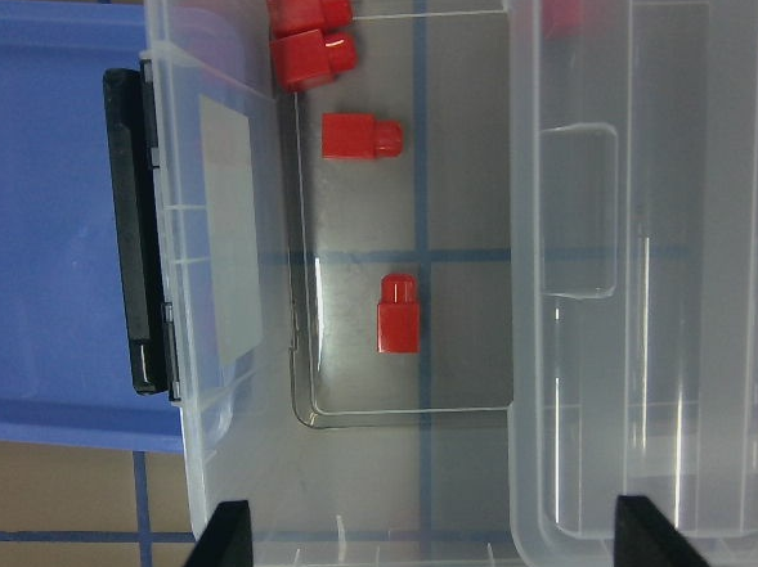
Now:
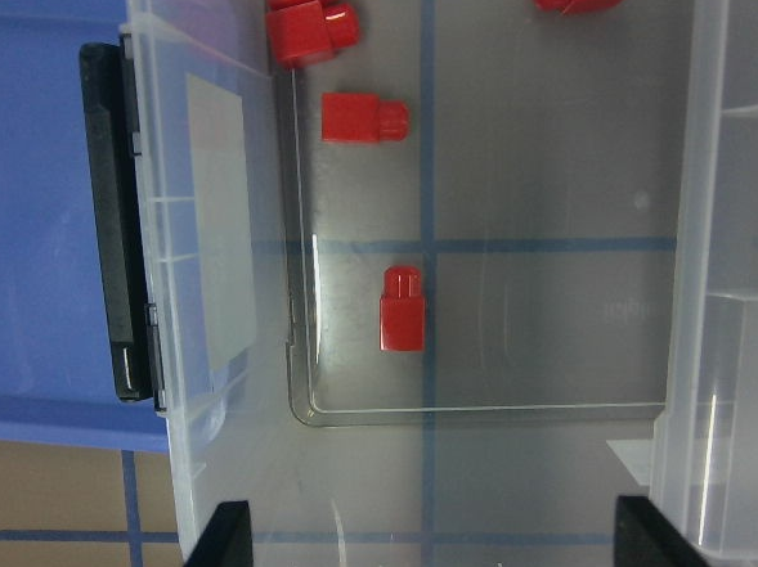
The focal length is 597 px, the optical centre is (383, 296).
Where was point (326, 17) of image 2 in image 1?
[326, 44]
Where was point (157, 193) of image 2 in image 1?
[173, 201]
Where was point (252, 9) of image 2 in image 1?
[258, 38]
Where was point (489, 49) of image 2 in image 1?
[477, 72]
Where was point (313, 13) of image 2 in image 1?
[314, 41]
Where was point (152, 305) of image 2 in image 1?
[168, 303]
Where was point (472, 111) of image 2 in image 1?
[462, 129]
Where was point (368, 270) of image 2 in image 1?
[366, 279]
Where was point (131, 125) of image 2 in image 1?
[150, 141]
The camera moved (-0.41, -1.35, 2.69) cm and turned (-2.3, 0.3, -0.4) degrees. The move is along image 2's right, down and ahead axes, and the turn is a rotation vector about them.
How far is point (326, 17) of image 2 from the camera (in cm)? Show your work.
In image 1: (326, 44)
Lens distortion: small
Without the rotation = (326, 44) rotated by (2.3, -0.3, 0.4) degrees = (324, 15)
Parallax in x = 324 - 326 = -2 px, too small to triangulate
Depth ≈ 38.1 cm
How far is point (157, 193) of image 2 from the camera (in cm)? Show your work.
In image 1: (173, 201)
Lens distortion: small
Without the rotation = (173, 201) rotated by (2.3, -0.3, 0.4) degrees = (169, 175)
Parallax in y = 175 - 193 = -18 px
Pixels from centre = 175 - 296 = -121 px
Depth = (focal length * move down - pixels from centre * move ahead) / parallax = (597 * (-1.35) - (-121) * 2.69) / (-18) = (-805.95 - (-325.49)) / (-18) = -480.46 / (-18) = 26.7 cm
